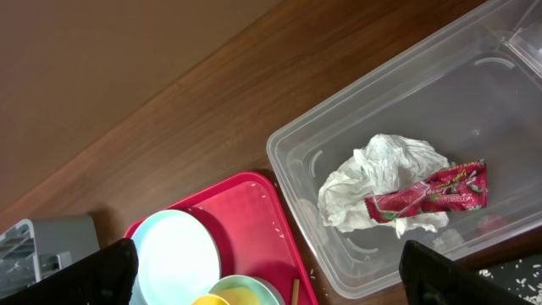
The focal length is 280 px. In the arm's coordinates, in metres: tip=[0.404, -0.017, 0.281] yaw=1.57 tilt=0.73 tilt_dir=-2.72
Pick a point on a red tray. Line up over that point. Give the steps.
Red tray: pixel (235, 207)
Spot straight below the gripper: (342, 225)
Gap right in the picture ≈ -0.160 m
Gap up in the picture ≈ 0.022 m
Picture right, in the arm's axes = (cos(yaw), sin(yaw)) = (cos(1.57), sin(1.57)) = (0.001, 1.000)
Picture up, in the arm's axes = (-sin(yaw), cos(yaw)) = (-1.000, 0.001)
Move = gap right × picture right + gap up × picture up = -0.160 × (0.001, 1.000) + 0.022 × (-1.000, 0.001) = (-0.022, -0.160) m
New position = tip + move = (0.404, -0.017) + (-0.022, -0.160) = (0.382, -0.177) m
Distance to move = √((-0.022)² + (-0.160)²) = 0.162 m
Lined up already (within 0.02 m)? 0.162 ≥ 0.02, so no
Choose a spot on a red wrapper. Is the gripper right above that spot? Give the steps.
Red wrapper: pixel (452, 191)
Spot straight below the gripper: (342, 225)
Gap right in the picture ≈ 0.119 m
Gap up in the picture ≈ 0.039 m
Picture right, in the arm's axes = (cos(yaw), sin(yaw)) = (cos(1.57), sin(1.57)) = (0.001, 1.000)
Picture up, in the arm's axes = (-sin(yaw), cos(yaw)) = (-1.000, 0.001)
Move = gap right × picture right + gap up × picture up = 0.119 × (0.001, 1.000) + 0.039 × (-1.000, 0.001) = (-0.039, 0.119) m
New position = tip + move = (0.404, -0.017) + (-0.039, 0.119) = (0.365, 0.102) m
Distance to move = √((-0.039)² + 0.119²) = 0.125 m
Lined up (within 0.02 m)? 0.125 ≥ 0.02, so no
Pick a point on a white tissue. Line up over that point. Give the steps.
White tissue: pixel (398, 160)
Spot straight below the gripper: (342, 225)
Gap right in the picture ≈ 0.069 m
Gap up in the picture ≈ 0.076 m
Picture right, in the arm's axes = (cos(yaw), sin(yaw)) = (cos(1.57), sin(1.57)) = (0.001, 1.000)
Picture up, in the arm's axes = (-sin(yaw), cos(yaw)) = (-1.000, 0.001)
Move = gap right × picture right + gap up × picture up = 0.069 × (0.001, 1.000) + 0.076 × (-1.000, 0.001) = (-0.076, 0.069) m
New position = tip + move = (0.404, -0.017) + (-0.076, 0.069) = (0.328, 0.052) m
Distance to move = √((-0.076)² + 0.069²) = 0.103 m
Lined up already (within 0.02 m)? 0.103 ≥ 0.02, so no
